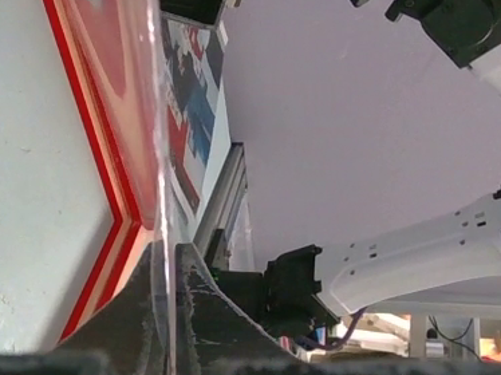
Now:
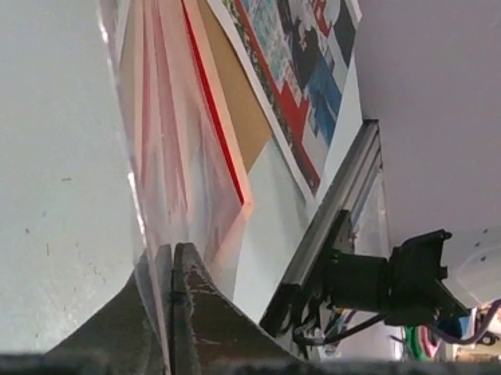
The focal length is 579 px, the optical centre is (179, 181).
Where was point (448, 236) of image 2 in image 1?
[318, 251]
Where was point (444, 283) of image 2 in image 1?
[318, 295]
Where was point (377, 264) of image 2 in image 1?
[253, 279]
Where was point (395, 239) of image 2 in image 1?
[263, 255]
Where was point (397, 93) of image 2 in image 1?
[260, 117]
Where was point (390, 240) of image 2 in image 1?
[257, 257]
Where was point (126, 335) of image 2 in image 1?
on the gripper
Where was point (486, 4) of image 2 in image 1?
[336, 39]
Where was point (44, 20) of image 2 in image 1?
out of view
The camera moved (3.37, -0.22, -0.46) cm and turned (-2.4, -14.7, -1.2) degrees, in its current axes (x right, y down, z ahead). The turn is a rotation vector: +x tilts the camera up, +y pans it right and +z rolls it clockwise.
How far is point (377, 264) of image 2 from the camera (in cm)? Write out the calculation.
Match in image 1: (253, 279)
Lens distortion: small
With the camera's turn undone = (253, 279) rotated by (2.4, 14.7, 1.2) degrees = (410, 263)
Parallax in x = 410 - 377 = 33 px
Pixels from centre = 410 - 179 = 231 px
Depth = (focal length * move right - pixels from centre * move ahead) / parallax = (579 * 3.37 - 231 * (-0.46)) / 33 = (1951.23 - (-106.26)) / 33 = 2057.49 / 33 = 62.3 cm
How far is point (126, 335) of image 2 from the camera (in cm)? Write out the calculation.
Match in image 1: it moves with the camera, so can't triangulate
Depth ~ 8.5 cm
